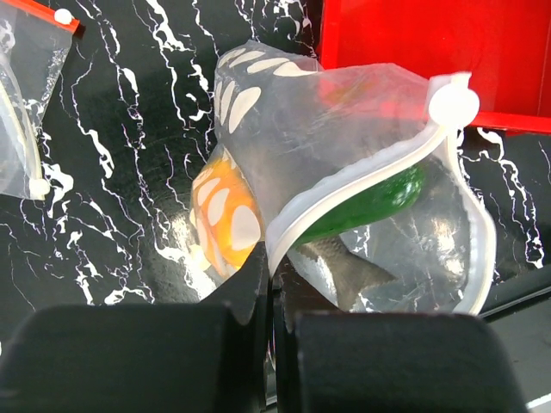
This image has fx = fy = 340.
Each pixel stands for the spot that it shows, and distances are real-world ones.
> Between point (457, 342) and point (191, 110), how far is it?
Straight-line distance, point (191, 110) to point (457, 342): 0.360 meters.
> Between point (13, 329) and point (383, 32), how far is it?
Straight-line distance, point (383, 32) to point (13, 329): 0.515 meters.
> Between point (493, 133) and point (46, 51), how far is it?
Straight-line distance, point (46, 51) to point (493, 133): 0.494 meters.
> Distance of point (457, 342) from the lens?
The distance from the camera to point (457, 342) is 0.033 meters.
> Depth estimate for point (493, 133), please.
The depth of point (493, 133) is 0.389 meters.
> Please tell me the depth of point (191, 110) as seen from the camera.
Point (191, 110) is at a depth of 0.356 meters.
> In this picture, how far from the camera is point (46, 51)?
From the viewpoint of this photo, point (46, 51) is 0.335 meters away.
> Estimate how far from the lens point (13, 329) is.
The camera is separated from point (13, 329) by 0.359 meters.
